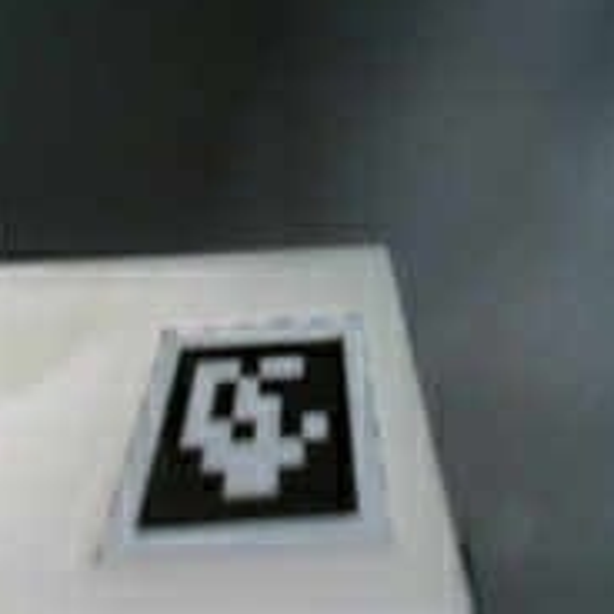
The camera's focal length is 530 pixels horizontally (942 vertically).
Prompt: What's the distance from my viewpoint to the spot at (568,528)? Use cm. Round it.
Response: Close to 16 cm.

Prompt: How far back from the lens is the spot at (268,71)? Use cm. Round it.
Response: About 13 cm from the camera.

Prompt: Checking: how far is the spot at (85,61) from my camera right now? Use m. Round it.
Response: 0.13 m from the camera.

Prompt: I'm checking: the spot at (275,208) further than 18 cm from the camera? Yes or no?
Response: no

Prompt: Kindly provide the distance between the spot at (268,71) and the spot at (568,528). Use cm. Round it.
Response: I'd say 12 cm.

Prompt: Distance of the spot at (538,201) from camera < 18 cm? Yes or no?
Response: yes

